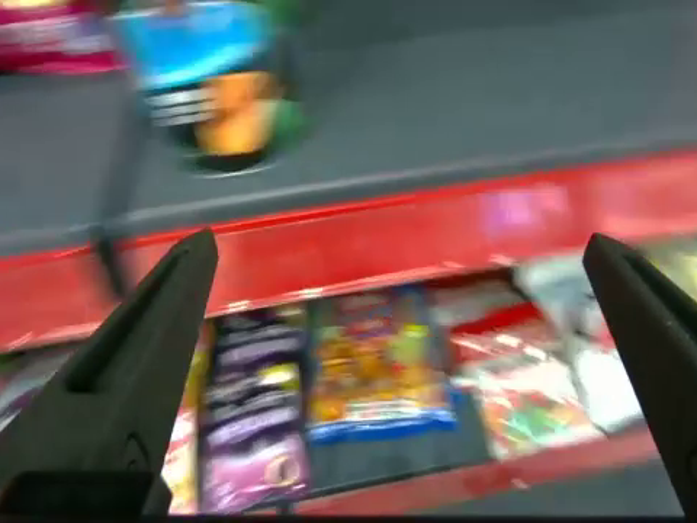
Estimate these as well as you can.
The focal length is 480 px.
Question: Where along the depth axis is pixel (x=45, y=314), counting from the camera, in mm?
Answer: around 190 mm

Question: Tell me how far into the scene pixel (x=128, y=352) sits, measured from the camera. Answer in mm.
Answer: around 87 mm

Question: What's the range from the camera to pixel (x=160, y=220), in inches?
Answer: around 7.6 in

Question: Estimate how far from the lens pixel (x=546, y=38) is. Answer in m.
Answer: around 0.271 m

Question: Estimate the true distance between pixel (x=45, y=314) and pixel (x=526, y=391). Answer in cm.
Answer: around 49.2 cm

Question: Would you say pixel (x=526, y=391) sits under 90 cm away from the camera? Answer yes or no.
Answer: yes

